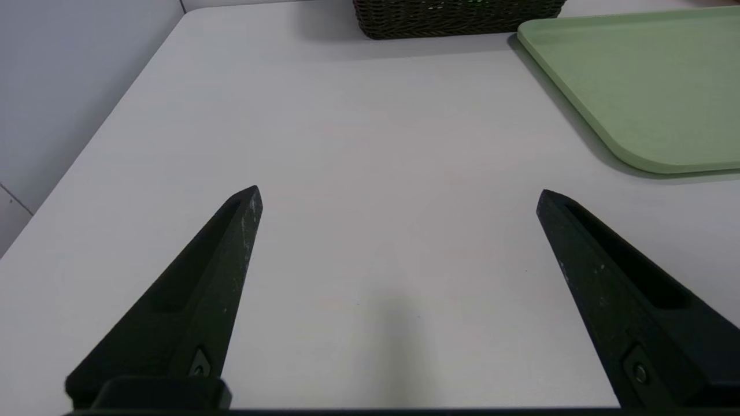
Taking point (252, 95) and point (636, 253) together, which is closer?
point (636, 253)

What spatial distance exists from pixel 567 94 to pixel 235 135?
0.292m

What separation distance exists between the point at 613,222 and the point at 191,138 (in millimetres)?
326

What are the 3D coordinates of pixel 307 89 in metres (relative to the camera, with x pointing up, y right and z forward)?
(0.119, -0.061, 0.367)

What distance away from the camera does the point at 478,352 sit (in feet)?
0.602

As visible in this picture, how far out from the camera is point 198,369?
0.074 m

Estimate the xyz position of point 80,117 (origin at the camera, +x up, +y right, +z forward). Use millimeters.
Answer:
(85, -264, 336)

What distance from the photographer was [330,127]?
12.64 inches

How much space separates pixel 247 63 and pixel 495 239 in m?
0.334

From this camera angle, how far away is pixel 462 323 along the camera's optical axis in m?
0.195

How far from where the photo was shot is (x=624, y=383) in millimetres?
81

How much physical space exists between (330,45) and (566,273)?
0.402 m

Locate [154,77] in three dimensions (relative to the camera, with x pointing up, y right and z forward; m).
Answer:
(0.145, -0.234, 0.401)

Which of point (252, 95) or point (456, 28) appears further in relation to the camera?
point (456, 28)

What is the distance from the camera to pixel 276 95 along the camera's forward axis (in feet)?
1.189

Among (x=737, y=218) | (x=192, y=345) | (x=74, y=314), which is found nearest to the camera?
(x=192, y=345)

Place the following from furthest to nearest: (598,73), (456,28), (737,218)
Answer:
1. (456,28)
2. (598,73)
3. (737,218)

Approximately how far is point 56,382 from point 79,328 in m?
0.028

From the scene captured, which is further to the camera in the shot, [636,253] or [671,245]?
[671,245]

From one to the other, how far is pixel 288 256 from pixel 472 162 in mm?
152

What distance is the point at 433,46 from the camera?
42.1cm

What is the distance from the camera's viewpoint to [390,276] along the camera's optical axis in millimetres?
216

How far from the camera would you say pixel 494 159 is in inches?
11.11
